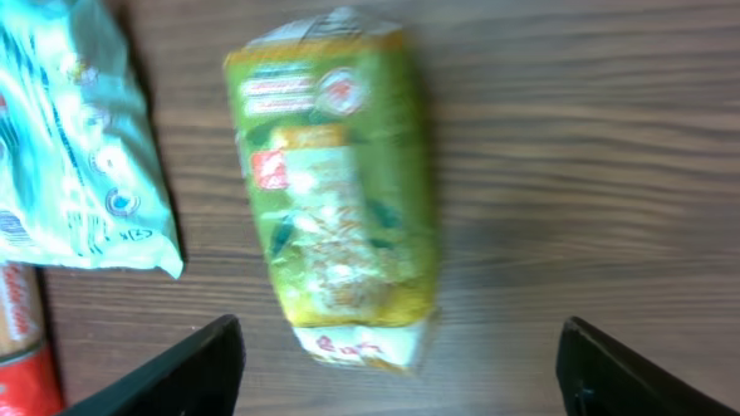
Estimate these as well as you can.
<question>Find the gripper displacement, left-right and up-down in the camera view, that aligns it with the packet @ (328,109).</question>
<answer>Left by 23 millimetres, then up by 40 millimetres</answer>
